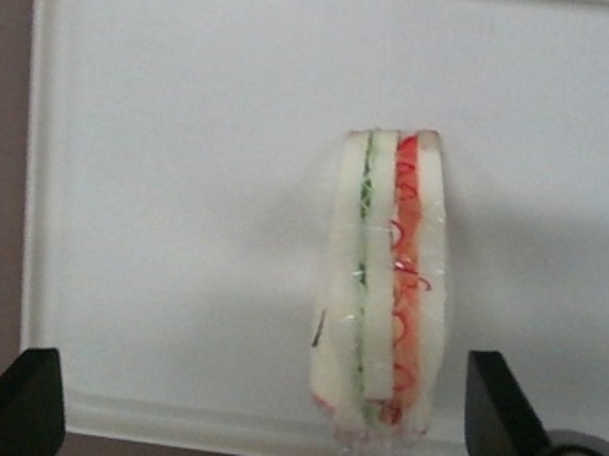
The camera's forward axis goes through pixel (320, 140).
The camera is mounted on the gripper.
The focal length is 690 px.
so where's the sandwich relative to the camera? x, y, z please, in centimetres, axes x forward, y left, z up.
(30.2, -2.9, -6.2)
